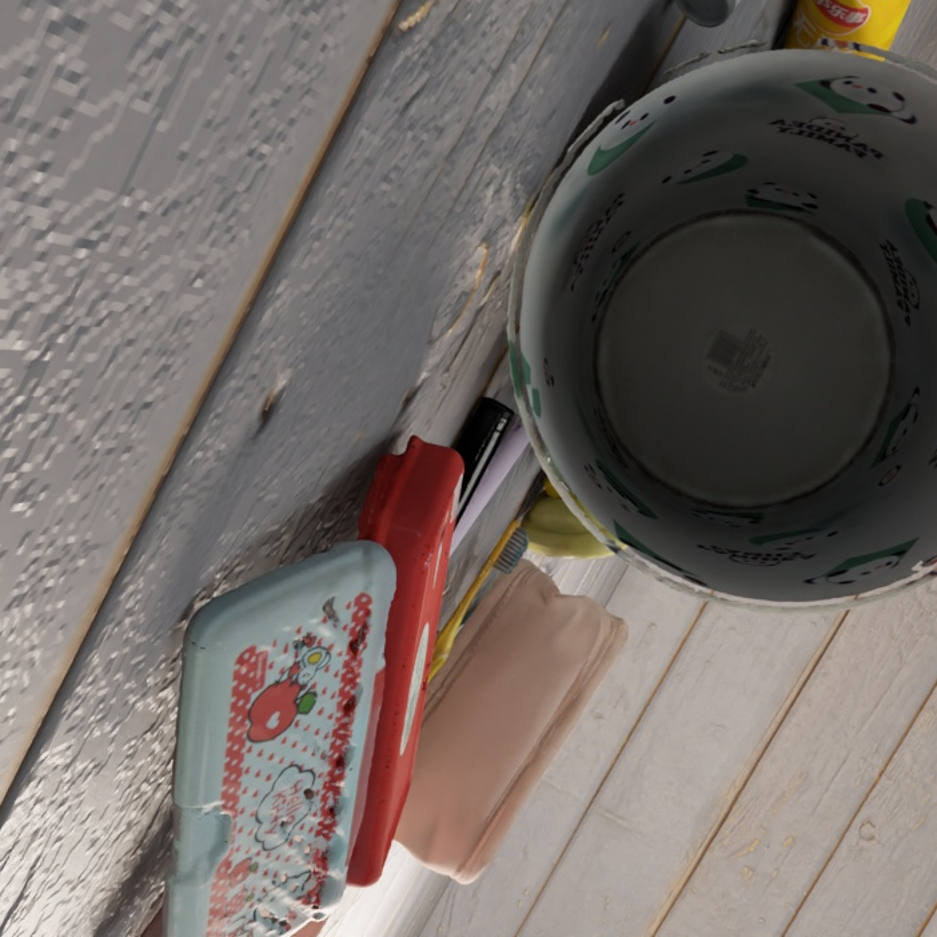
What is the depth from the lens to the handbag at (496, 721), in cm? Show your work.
Opposite edges: (582, 596), (418, 862)
Real size parallel to the image plane ≈ 21.3 cm
Size in pixels = √((582 - 418)² + (862 - 596)²) = 312 px
Focal length ≈ 1220 px
Depth = focal length × real size / size in pixels = 1220 × 21.3 / 312 = 83.3 cm
